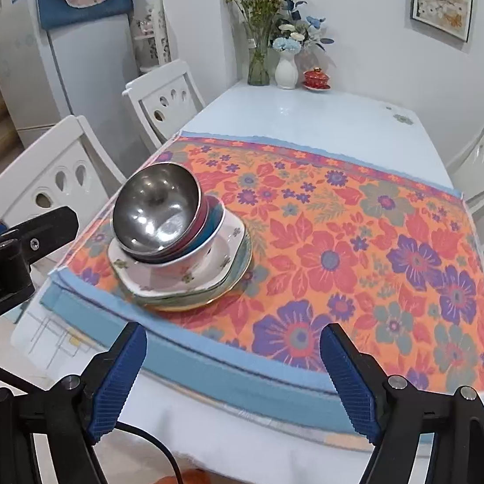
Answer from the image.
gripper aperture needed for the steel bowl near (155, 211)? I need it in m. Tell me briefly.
0.117 metres wide.
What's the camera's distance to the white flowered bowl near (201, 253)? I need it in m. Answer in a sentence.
I'd say 0.315 metres.
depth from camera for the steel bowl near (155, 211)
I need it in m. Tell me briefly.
0.321 metres, roughly.
